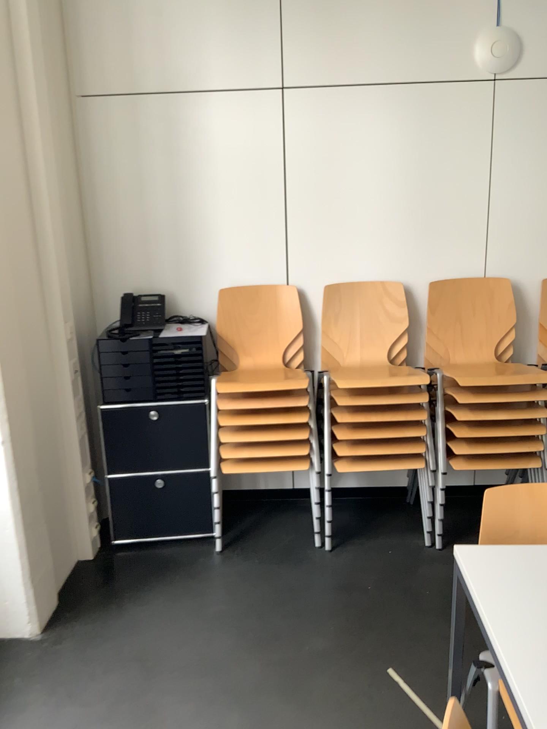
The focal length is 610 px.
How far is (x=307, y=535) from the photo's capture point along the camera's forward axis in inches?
120

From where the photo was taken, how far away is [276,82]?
113 inches

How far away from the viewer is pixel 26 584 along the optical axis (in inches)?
90.7

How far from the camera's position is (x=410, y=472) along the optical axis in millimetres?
2900

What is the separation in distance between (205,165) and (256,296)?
0.68m

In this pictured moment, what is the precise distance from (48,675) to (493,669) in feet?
5.00

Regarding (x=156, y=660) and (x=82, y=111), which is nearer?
(x=156, y=660)

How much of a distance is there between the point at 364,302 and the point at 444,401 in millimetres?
645

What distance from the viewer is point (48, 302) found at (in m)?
2.56

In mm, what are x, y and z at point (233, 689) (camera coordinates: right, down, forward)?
(-132, 1136, 2082)

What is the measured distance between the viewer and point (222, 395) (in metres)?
2.74

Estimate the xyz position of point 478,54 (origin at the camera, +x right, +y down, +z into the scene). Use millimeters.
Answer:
(960, -1407, 2836)

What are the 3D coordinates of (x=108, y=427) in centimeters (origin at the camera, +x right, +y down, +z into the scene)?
(-77, 33, 288)

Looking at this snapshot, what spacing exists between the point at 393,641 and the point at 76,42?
9.61ft

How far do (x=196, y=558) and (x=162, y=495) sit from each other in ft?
1.11

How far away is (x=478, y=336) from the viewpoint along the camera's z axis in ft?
9.95

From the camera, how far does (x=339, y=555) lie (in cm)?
285

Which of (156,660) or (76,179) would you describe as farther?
(76,179)

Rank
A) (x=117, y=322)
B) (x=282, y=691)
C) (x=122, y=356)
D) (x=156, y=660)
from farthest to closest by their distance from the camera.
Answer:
(x=117, y=322)
(x=122, y=356)
(x=156, y=660)
(x=282, y=691)

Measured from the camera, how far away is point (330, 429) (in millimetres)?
2707

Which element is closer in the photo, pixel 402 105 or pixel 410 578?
pixel 410 578

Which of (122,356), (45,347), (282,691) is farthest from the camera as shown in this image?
(122,356)

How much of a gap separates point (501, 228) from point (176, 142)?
1.65 metres
